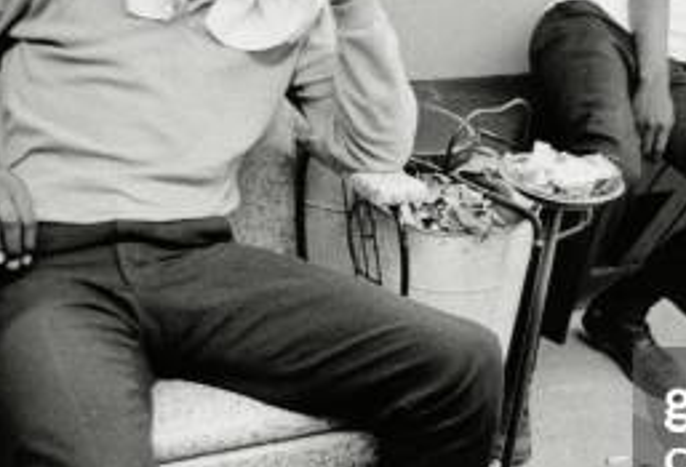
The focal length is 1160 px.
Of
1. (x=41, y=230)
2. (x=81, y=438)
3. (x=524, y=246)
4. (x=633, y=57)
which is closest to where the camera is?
(x=81, y=438)

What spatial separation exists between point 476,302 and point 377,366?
448mm

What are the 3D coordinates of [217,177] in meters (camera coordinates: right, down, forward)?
(-0.19, -0.08, 1.80)

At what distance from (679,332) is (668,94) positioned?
65 centimetres

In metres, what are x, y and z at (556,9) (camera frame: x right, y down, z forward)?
(0.50, -0.53, 2.70)

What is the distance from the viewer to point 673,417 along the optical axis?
7.86ft

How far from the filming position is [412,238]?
193 cm

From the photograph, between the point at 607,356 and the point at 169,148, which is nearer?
the point at 169,148

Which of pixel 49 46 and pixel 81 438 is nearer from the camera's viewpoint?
pixel 81 438

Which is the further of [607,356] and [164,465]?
[607,356]

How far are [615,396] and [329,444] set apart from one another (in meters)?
1.08

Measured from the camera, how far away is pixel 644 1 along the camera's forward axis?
257cm

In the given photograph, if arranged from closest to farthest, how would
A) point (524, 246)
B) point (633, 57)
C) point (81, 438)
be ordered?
1. point (81, 438)
2. point (524, 246)
3. point (633, 57)

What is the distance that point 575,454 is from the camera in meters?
2.33

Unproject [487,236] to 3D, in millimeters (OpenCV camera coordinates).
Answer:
(242, 5, 1932)

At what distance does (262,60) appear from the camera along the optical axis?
1.81 meters

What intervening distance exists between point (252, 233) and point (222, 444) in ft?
1.73

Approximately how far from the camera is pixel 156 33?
1749 millimetres

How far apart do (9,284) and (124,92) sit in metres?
0.32

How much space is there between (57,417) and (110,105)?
0.51 m

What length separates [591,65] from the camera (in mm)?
2527

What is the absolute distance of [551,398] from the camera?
8.30 feet

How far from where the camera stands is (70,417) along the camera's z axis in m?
1.43
